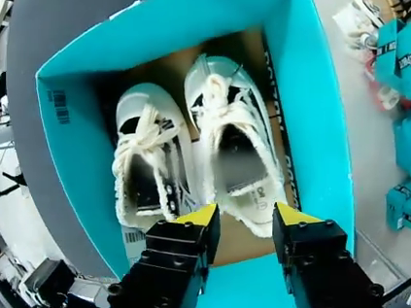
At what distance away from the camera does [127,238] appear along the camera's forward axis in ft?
0.86

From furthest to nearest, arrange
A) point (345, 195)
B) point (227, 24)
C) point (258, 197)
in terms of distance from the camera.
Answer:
point (258, 197), point (227, 24), point (345, 195)

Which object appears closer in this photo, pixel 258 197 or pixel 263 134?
pixel 263 134

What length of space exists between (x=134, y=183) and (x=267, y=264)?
259 millimetres

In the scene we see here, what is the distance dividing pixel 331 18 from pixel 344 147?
116.2 cm

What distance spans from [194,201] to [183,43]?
21.3cm

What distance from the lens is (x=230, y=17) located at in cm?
19.7

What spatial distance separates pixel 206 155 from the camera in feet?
0.71

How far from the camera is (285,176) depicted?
0.30 m

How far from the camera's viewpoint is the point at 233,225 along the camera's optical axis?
13.23 inches

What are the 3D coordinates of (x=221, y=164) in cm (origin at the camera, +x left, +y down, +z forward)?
(-1.7, 1.2, 23.0)

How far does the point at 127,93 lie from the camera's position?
0.26m

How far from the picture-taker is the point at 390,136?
2.982 feet

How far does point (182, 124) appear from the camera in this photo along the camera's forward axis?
0.908ft

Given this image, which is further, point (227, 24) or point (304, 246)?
point (227, 24)

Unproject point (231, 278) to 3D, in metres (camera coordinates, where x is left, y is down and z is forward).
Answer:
(-0.034, 0.220, 0.313)

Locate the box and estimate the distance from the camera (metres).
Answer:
(311, 94), 0.171 metres

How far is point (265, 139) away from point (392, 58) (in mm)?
945
